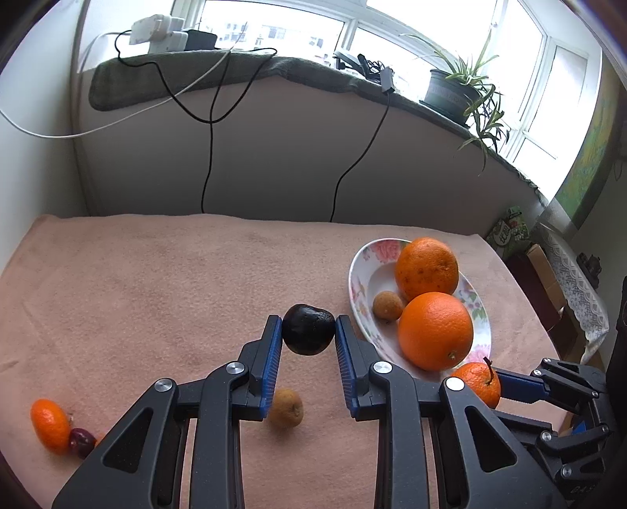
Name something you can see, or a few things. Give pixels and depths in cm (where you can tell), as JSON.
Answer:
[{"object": "potted plant", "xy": [463, 94], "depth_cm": 36.4}, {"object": "small brown fruit", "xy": [388, 306], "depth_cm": 20.4}, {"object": "plate", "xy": [363, 274], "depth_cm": 22.5}, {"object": "cloth", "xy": [157, 298], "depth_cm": 17.5}, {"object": "reddish plum", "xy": [81, 443]}, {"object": "dark plum", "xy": [308, 329], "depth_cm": 11.1}]

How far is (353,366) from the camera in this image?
79 millimetres

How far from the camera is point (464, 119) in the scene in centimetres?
41.6

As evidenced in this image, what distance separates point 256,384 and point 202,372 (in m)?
0.104

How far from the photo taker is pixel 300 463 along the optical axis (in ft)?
0.386

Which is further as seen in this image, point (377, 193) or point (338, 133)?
point (377, 193)

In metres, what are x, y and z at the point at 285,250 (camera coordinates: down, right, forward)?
(-0.010, -0.024, 0.256)

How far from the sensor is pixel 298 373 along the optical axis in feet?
0.551

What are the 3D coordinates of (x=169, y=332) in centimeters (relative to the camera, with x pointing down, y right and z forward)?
(5.6, -10.9, 15.9)

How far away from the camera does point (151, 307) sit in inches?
6.62

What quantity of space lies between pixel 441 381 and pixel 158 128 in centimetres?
46.7

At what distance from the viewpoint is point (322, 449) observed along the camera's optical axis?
12.8 centimetres

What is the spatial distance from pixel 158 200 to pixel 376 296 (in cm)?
38.1

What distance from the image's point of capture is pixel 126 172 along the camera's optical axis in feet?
0.990

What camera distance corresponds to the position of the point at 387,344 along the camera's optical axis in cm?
18.6

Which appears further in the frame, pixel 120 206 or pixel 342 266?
pixel 120 206

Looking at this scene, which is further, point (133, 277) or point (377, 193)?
point (377, 193)
